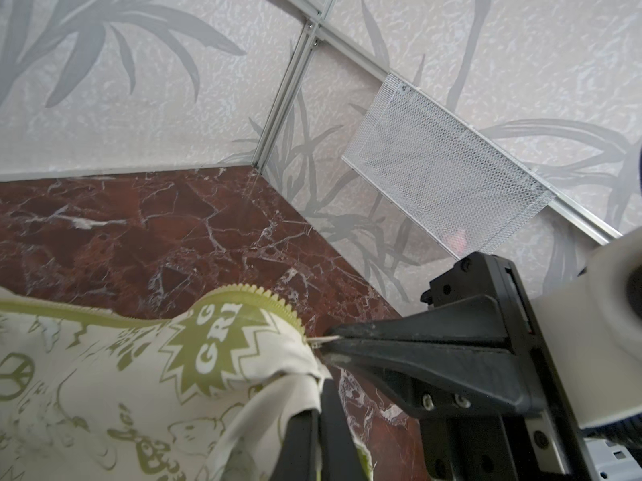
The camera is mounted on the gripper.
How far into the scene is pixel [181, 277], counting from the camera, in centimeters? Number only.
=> 41.7
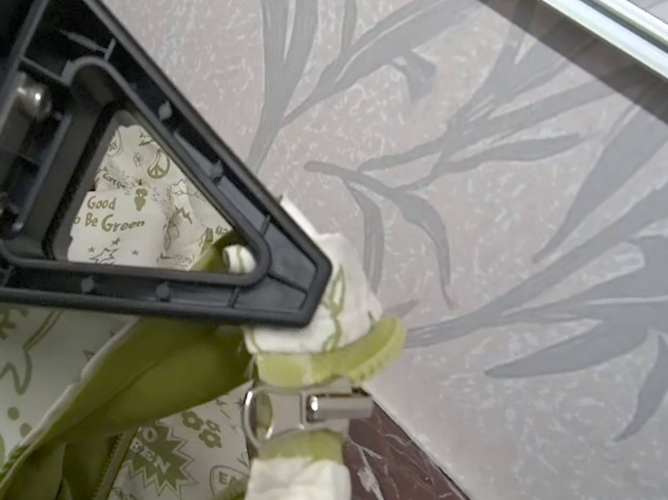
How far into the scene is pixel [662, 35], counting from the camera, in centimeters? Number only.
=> 51.9
